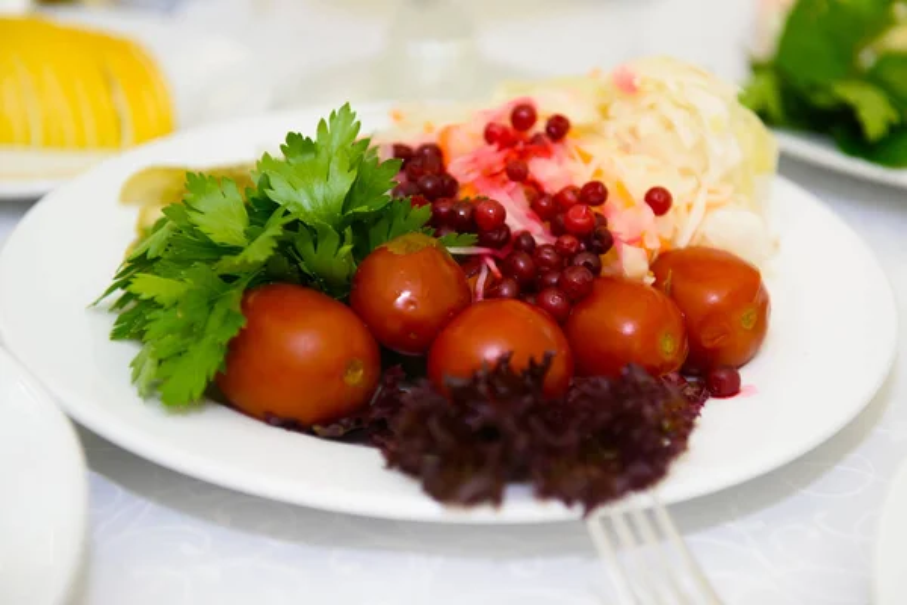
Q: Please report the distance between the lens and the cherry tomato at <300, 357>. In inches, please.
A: approximately 16.3 in
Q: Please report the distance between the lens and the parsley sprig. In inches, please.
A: approximately 16.6 in
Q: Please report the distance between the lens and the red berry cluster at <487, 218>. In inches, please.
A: approximately 18.6 in
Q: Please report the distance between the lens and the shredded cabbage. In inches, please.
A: approximately 20.6 in
